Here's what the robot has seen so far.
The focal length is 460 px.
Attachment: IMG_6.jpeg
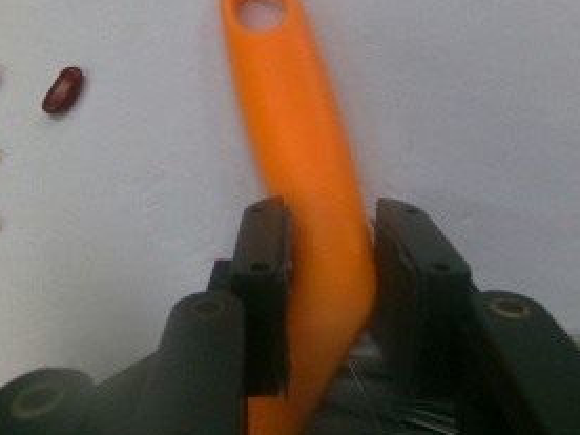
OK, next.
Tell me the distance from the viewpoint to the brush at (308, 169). 0.095 meters.
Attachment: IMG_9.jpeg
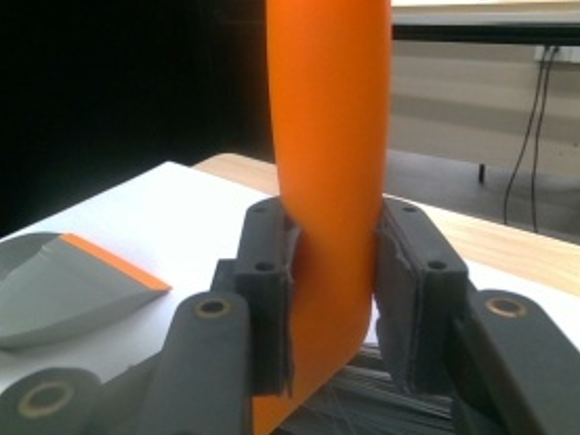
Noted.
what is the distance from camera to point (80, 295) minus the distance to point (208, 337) 0.343 meters.
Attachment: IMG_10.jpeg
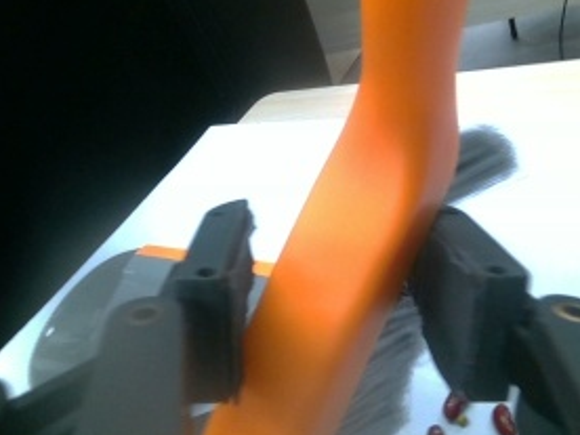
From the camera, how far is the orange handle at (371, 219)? 0.084 meters.
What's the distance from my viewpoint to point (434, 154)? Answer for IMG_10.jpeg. 0.083 meters.
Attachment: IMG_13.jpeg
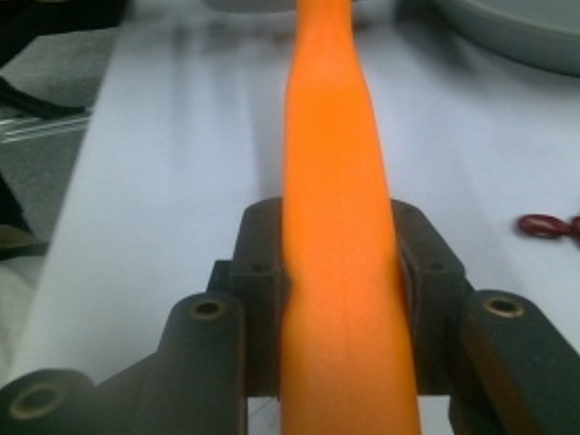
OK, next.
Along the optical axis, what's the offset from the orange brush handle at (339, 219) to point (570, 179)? 0.087 meters.
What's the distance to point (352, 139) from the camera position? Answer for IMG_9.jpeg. 0.081 meters.
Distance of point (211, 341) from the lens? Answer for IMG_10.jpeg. 0.076 meters.
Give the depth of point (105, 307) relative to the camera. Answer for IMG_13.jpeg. 0.164 meters.
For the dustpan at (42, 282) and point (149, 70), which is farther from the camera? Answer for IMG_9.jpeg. Point (149, 70).
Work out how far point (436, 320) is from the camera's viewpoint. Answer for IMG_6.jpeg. 0.073 meters.
